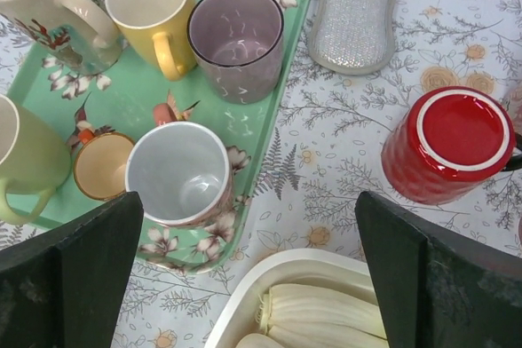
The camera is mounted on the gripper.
Relative to the gripper, the red-and-white mug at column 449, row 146 is on the right.
Carrying the tray at column 109, row 99 to the red-and-white mug means a horizontal move to the right in the frame.
Pushing the red-and-white mug to the tray at column 109, row 99 moves it, in depth from the camera, farther
